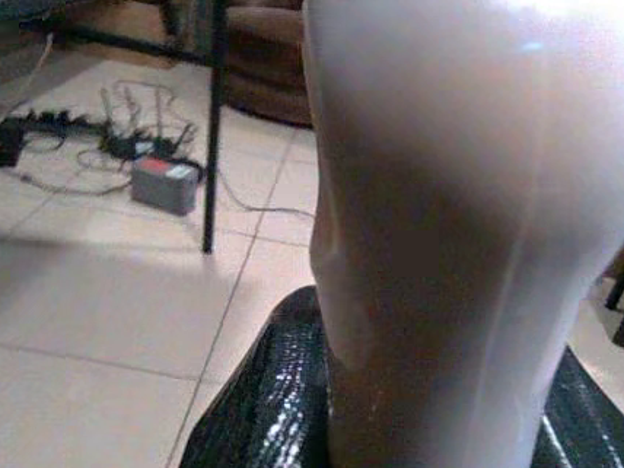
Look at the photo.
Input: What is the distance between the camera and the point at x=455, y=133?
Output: ~5 centimetres
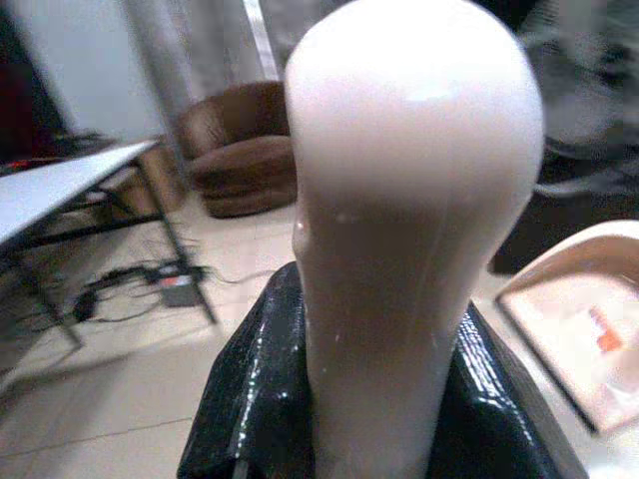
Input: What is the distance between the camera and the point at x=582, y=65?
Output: ~93 centimetres
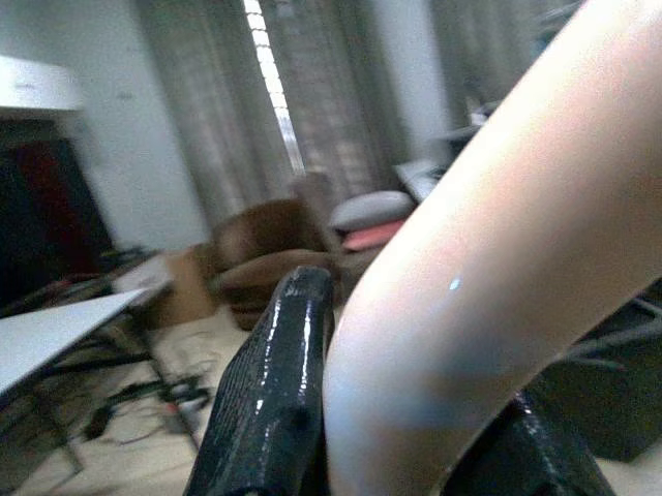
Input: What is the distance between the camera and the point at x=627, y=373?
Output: ~91 centimetres
